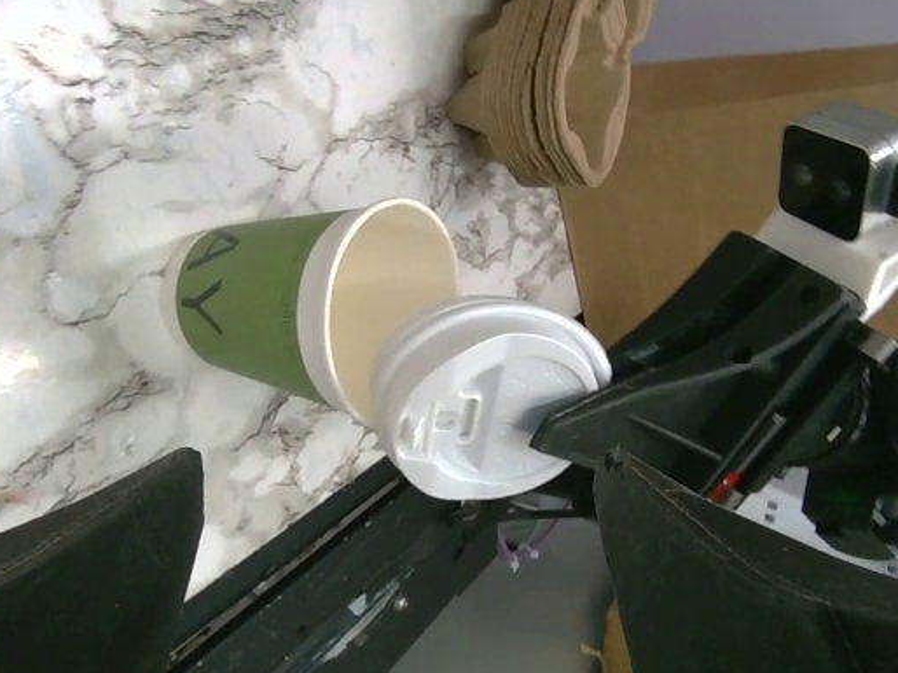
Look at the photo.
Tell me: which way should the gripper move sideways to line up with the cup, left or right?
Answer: left
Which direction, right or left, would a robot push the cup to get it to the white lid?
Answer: right
